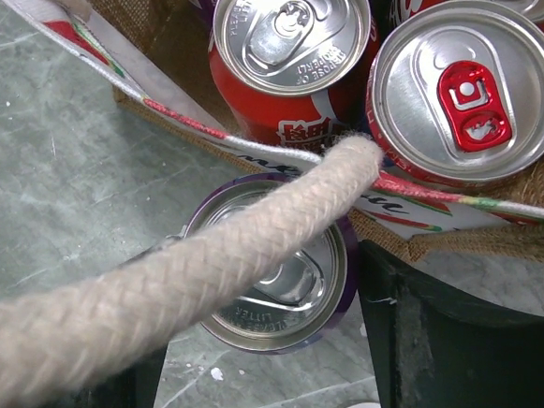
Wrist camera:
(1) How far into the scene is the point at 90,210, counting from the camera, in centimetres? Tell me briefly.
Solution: Somewhere near 24.6 cm.
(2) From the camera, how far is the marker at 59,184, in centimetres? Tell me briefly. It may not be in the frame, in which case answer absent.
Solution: absent
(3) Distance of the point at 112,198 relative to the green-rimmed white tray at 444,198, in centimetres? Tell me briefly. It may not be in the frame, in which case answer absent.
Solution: absent
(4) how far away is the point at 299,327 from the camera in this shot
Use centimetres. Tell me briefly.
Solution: Maybe 11.4 cm.
